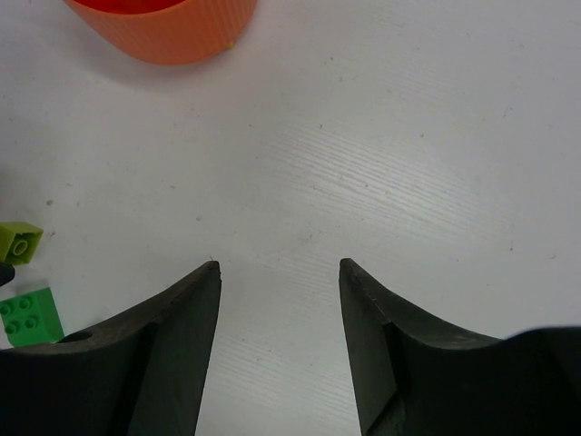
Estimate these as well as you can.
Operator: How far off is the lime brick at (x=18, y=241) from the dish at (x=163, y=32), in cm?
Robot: 19.9cm
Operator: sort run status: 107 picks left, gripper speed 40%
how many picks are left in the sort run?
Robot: There are 107 picks left.
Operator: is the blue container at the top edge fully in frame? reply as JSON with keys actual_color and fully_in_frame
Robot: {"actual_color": "orange", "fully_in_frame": false}
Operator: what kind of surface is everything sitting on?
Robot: It's a plain, flat, light grey or whitish surface with a few small specks on it.
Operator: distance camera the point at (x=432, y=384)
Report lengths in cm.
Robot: 5.3cm
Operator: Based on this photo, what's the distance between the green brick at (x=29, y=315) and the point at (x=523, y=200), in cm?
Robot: 42.5cm
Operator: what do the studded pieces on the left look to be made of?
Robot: Hard plastic
